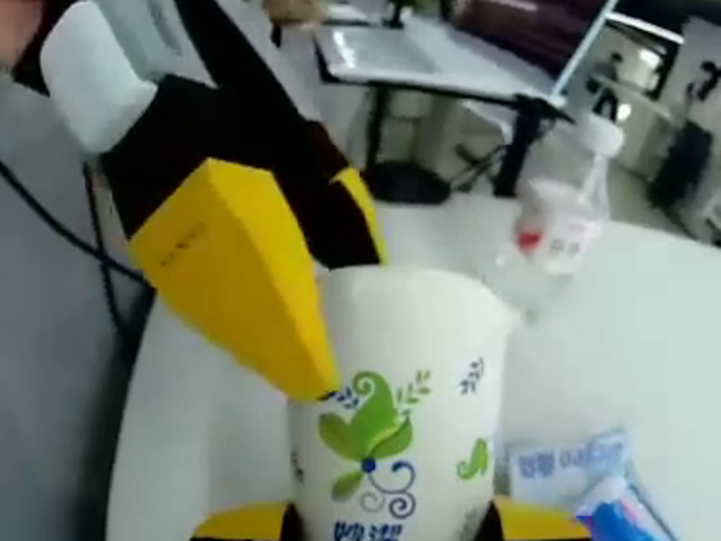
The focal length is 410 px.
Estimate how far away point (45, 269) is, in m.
0.175
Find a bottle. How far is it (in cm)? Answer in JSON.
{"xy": [563, 209], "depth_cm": 25.0}
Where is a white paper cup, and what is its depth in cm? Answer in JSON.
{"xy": [395, 418], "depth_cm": 9.0}
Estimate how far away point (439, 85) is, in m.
0.349
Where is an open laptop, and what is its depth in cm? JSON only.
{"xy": [517, 14], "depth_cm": 42.0}
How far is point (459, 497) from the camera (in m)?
0.090
